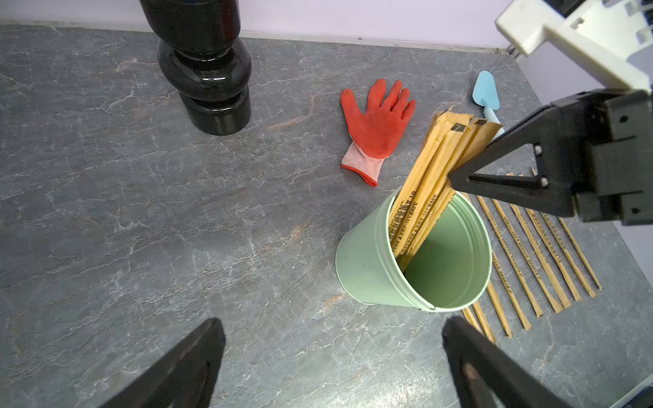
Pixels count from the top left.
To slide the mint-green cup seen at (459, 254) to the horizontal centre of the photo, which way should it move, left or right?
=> left
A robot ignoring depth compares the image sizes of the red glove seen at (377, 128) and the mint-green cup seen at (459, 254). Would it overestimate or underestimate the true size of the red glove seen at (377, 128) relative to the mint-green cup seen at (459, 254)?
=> underestimate
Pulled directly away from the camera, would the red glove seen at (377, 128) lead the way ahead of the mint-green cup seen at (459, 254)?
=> yes
